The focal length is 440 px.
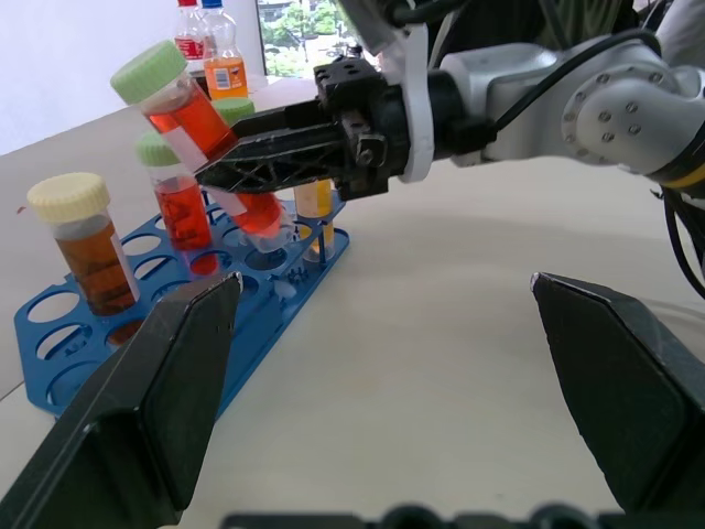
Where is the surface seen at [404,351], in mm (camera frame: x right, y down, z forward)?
(34, 55, 283)

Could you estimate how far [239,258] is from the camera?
0.29 meters

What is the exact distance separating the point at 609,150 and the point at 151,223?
30.0 cm

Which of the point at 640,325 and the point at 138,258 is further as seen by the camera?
the point at 138,258

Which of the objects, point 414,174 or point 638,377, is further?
point 414,174

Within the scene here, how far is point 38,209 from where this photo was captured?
0.670ft

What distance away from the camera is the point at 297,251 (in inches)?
11.58

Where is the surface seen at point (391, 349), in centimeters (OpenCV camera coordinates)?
(2.5, 5.4, 28.4)

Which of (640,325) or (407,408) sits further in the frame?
(407,408)

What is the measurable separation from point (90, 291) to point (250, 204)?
0.10 meters

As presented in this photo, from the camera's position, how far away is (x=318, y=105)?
24.7 cm

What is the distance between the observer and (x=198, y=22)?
60.5 centimetres

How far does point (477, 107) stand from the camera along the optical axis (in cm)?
22.2

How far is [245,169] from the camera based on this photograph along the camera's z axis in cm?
21.6

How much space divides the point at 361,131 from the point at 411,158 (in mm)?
30

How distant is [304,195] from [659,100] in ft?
0.70

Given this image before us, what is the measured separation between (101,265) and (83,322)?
4.4 centimetres

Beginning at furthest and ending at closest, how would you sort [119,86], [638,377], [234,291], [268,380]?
[268,380] → [119,86] → [234,291] → [638,377]

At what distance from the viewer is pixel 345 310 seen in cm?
31.9

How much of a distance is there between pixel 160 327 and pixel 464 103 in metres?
0.20

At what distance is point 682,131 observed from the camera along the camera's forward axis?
210 millimetres

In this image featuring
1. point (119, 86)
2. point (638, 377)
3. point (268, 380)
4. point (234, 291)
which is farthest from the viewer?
point (268, 380)

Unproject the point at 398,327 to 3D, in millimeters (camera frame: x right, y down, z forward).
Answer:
(31, 42, 301)
